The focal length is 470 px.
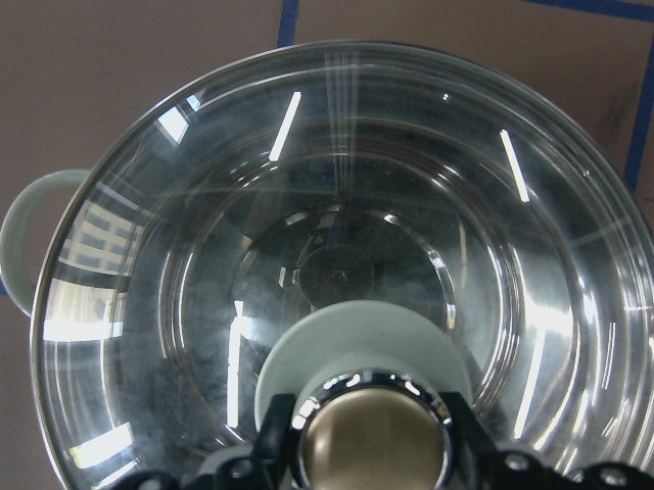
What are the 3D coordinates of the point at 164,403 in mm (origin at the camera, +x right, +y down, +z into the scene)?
(-74, 71, 206)

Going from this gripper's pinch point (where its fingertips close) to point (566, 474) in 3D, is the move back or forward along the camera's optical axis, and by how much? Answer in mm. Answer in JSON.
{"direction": "forward", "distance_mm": 34}

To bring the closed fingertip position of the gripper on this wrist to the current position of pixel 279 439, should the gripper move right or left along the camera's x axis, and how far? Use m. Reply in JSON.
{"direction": "left", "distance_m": 0.025}

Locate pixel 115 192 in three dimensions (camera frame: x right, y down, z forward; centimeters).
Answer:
(-8.0, -1.8, 17.5)

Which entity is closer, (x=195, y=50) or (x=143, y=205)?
(x=143, y=205)

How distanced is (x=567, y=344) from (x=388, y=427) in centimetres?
11.3

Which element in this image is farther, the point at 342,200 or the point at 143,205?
the point at 342,200

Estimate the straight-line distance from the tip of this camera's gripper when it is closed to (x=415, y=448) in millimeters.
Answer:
42

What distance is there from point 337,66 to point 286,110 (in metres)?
0.026

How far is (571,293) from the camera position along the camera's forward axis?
0.633ft

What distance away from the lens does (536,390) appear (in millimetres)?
208

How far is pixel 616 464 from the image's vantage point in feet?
0.335

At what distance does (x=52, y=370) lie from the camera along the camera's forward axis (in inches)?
6.81

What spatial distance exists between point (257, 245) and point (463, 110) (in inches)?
4.46

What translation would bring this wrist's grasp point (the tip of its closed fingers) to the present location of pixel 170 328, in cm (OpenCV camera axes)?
(-8.3, -2.2, 5.1)

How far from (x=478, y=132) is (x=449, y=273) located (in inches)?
3.40

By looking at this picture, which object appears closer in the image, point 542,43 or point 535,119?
point 535,119

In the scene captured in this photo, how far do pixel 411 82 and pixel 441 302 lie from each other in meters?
0.124

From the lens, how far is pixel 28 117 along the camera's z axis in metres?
0.303

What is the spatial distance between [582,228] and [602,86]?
177 millimetres

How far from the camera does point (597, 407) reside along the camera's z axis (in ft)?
0.612

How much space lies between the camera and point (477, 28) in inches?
11.91

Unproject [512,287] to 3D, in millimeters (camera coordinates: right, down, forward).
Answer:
(83, 21, 219)

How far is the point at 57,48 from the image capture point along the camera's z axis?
0.298 m

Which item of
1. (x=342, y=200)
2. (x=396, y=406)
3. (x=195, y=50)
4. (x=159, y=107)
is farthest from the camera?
(x=195, y=50)

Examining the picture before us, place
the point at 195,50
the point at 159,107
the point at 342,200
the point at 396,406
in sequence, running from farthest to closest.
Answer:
1. the point at 195,50
2. the point at 342,200
3. the point at 159,107
4. the point at 396,406

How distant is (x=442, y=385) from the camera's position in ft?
0.479
